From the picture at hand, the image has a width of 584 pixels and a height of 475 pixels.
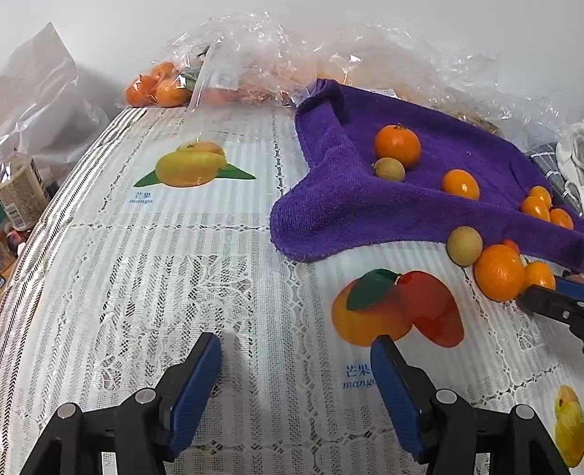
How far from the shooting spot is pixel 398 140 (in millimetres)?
224

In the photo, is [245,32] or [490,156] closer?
[245,32]

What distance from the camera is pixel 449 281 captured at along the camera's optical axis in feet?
0.543

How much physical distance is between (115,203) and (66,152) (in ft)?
0.838

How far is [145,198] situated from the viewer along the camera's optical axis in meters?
0.178

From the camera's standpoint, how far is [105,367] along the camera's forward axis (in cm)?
10.0

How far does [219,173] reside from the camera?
20.6cm

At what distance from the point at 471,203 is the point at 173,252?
0.193m

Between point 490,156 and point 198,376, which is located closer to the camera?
point 198,376

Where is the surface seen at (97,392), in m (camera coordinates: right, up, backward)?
(-0.086, -0.065, -0.090)

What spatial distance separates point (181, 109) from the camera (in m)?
0.284

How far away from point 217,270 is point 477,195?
8.06 inches

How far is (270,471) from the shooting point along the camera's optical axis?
0.274 feet

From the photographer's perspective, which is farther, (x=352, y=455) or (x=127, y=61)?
(x=127, y=61)

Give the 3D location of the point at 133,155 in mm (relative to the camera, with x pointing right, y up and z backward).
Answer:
(-133, 71, -211)

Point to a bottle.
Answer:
[14, 187]

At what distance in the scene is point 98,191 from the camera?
17.7 centimetres

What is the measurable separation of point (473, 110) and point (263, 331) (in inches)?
17.28
